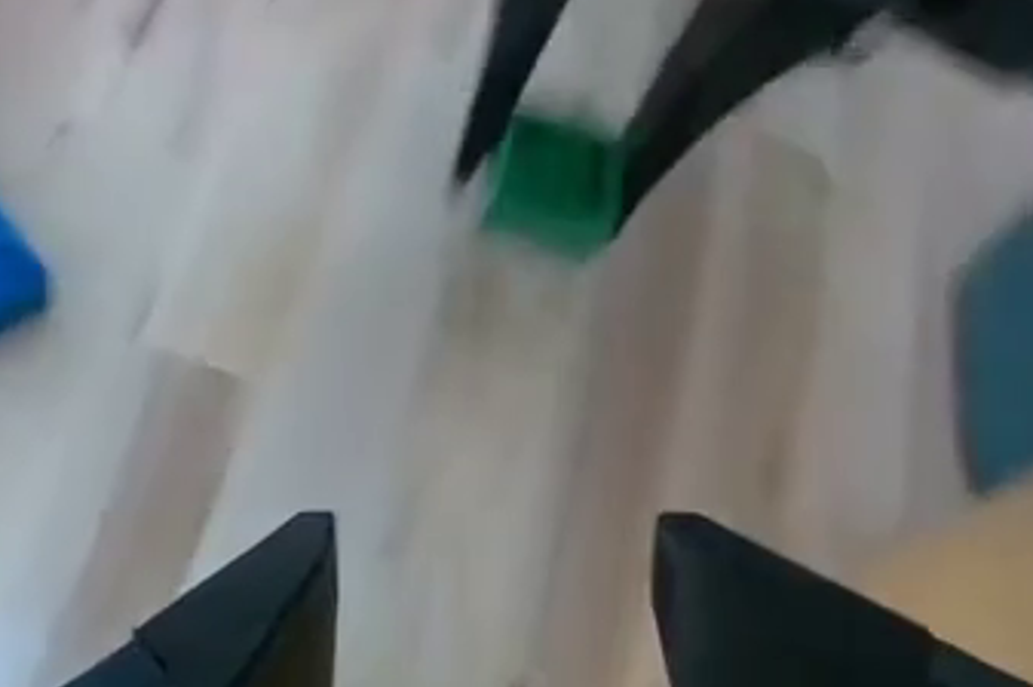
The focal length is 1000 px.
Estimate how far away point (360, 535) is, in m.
0.281
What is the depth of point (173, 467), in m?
0.274
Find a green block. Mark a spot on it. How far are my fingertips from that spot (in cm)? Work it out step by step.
Where the fingertips would meet: at (490, 557), depth ≈ 11.0 cm
Green block: at (556, 170), depth ≈ 25.7 cm
Forward = object depth - fingertip depth = 25.7 - 11.0 = 14.7 cm
Right of the fingertips ≈ 3.1 cm
Down from the fingertips ≈ -7.4 cm
Distance = √(forward² + right² + down²) = √(14.7² + 3.1² + (-7.4)²) = 16.7 cm
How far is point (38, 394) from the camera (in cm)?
27.2
